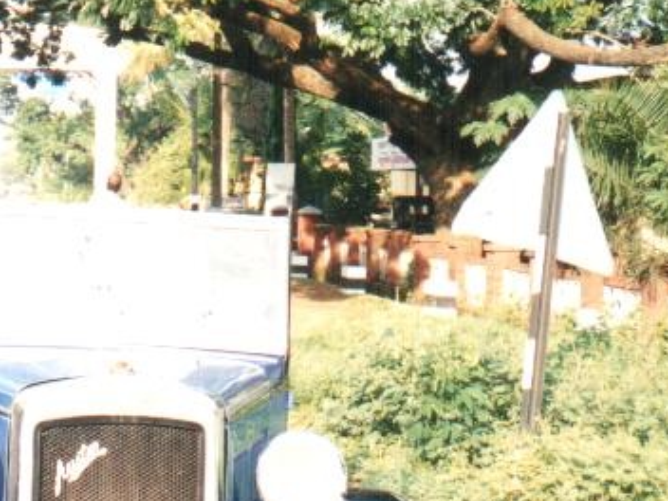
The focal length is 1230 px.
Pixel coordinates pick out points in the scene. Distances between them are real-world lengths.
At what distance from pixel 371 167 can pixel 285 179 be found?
27.2 feet

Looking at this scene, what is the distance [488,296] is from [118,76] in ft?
63.5

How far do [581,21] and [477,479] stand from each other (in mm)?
8453

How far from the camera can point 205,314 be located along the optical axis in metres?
4.20

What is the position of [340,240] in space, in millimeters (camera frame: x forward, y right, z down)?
(21614, 104, -178)

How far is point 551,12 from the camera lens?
13.6m

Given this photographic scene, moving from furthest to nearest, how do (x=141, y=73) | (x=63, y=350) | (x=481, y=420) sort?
(x=141, y=73)
(x=481, y=420)
(x=63, y=350)

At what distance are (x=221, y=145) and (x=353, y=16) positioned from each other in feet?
46.6

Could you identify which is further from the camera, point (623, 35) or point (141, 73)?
point (141, 73)

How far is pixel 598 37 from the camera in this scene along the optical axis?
14.4m

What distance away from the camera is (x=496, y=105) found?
14.9m

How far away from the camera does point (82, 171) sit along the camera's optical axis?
177ft

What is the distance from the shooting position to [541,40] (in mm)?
13803

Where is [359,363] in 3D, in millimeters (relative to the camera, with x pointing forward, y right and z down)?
(8276, 167, 755)

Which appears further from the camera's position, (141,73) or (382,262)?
(141,73)

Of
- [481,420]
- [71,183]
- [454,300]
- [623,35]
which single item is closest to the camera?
[481,420]

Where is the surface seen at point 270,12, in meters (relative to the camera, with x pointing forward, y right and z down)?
(15.03, -0.78, -2.88)

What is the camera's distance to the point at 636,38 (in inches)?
566

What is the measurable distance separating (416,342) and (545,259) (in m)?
1.95

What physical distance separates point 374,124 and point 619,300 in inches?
901

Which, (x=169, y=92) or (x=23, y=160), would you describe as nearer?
(x=169, y=92)

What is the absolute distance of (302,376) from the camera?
368 inches

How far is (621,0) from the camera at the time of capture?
46.7 feet
